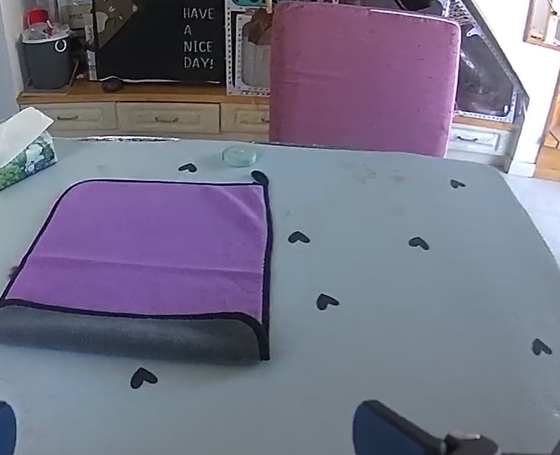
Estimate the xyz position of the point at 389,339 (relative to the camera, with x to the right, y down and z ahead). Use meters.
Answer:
(0.115, 0.113, 0.526)

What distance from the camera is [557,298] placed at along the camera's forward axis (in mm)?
601

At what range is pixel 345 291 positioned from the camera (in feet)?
1.905

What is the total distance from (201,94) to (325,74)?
629mm

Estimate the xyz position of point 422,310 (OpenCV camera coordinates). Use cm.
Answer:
(16.1, 8.9, 56.6)

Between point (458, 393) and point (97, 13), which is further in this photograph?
point (97, 13)

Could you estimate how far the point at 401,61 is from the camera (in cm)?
197.3

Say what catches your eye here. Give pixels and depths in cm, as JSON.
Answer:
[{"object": "towel", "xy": [139, 265], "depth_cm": 58.1}]

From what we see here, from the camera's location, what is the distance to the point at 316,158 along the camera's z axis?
829 millimetres

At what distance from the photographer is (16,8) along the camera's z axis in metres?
2.123

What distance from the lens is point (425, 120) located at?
210.2 cm

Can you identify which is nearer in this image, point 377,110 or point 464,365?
point 464,365

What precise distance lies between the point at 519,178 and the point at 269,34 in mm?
1414

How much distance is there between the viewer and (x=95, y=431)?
1.329 feet

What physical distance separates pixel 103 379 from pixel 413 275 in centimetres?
37.2

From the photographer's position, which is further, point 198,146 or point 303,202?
point 198,146

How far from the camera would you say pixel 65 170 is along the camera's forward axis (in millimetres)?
754

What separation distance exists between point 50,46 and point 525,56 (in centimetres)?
218.9
